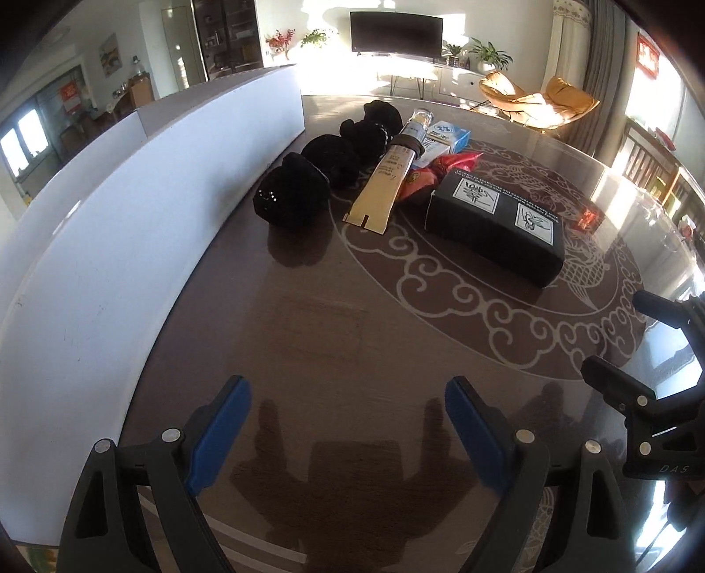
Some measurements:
**Question:** Along the viewing direction, how far away is the spot at pixel x=441, y=418? Answer in m. Number only.
**Answer:** 0.119

**Question:** The spot at pixel x=396, y=166 and the spot at pixel x=269, y=456: which of them is farther from the lens?
**Answer:** spot at pixel x=396, y=166

**Question:** If I'm looking through this camera, how far away is the spot at pixel x=471, y=148? Answer in m. Number only.
**Answer:** 0.280

